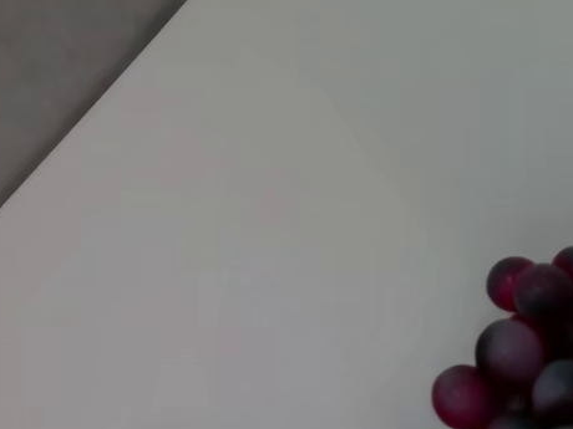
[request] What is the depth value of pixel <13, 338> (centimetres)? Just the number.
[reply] 49.4
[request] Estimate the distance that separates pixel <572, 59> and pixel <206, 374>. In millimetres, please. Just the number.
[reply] 221
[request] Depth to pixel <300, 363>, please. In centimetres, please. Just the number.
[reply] 33.9
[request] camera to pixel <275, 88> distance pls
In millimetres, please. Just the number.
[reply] 422
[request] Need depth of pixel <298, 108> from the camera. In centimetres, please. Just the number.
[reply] 40.5
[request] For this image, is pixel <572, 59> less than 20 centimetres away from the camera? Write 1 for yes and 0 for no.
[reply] 0
